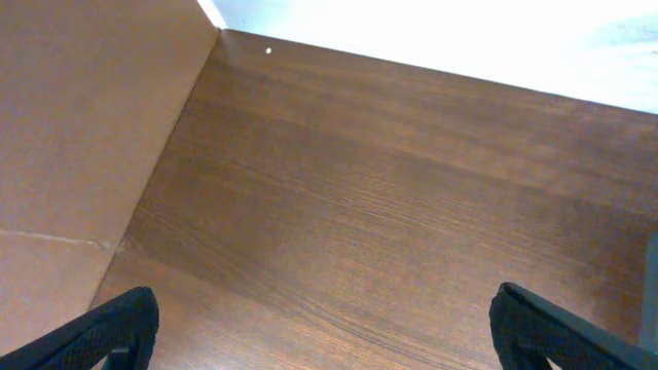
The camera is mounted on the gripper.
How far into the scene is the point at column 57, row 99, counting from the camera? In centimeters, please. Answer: Approx. 38.7 centimeters.
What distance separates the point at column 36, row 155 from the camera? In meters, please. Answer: Approx. 0.384 meters.
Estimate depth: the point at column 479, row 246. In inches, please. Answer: Approx. 17.7 inches.
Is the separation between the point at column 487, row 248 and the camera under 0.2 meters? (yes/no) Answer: No.
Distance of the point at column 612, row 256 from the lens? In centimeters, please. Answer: Approx. 42.0 centimeters.
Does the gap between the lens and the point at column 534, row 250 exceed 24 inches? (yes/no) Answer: No.
